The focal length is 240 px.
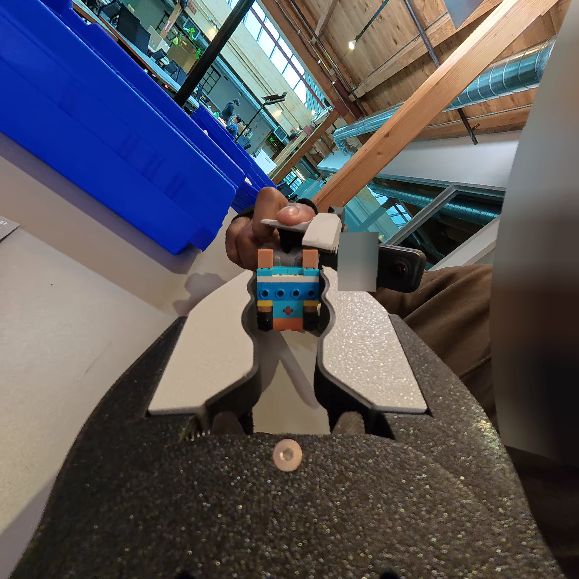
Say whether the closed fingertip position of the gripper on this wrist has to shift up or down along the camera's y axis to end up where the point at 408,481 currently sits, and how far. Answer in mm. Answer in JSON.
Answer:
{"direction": "down", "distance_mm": 46}

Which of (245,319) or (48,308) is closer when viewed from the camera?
(245,319)

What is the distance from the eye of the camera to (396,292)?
0.42 metres

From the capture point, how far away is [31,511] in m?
0.09

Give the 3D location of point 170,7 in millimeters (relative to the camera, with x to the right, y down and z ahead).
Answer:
(-2373, -5616, 4846)

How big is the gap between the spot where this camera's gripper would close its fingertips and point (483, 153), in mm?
3853

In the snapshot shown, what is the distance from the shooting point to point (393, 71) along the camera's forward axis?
3552 millimetres

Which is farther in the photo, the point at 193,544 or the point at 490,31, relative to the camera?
the point at 490,31

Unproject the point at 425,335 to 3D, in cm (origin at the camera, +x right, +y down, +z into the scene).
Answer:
(19.7, 6.6, 35.1)

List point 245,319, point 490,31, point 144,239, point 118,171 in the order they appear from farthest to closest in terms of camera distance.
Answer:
1. point 490,31
2. point 144,239
3. point 118,171
4. point 245,319

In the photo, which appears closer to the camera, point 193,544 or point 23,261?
point 193,544

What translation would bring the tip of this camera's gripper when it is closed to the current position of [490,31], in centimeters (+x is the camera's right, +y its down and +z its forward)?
(113.5, -145.0, 123.0)

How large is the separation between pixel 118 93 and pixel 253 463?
267mm

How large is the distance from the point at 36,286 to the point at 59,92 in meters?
0.16

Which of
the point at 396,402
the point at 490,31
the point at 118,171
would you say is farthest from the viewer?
the point at 490,31

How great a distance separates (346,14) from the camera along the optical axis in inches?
151.28

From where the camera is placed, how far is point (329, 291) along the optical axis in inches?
4.19

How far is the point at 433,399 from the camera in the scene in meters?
0.06

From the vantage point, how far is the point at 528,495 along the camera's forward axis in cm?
21.2

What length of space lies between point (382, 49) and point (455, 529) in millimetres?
5509

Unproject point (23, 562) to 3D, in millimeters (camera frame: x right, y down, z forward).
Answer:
(-44, 45, 40)

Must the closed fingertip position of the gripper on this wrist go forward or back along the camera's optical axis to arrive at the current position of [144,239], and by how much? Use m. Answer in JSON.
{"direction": "forward", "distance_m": 0.109}

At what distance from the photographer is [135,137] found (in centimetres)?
20.7

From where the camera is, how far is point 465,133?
3.37 m

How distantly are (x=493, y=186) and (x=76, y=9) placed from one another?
3.67 m

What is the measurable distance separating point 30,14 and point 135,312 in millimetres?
214

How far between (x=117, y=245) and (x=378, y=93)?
593.0 cm
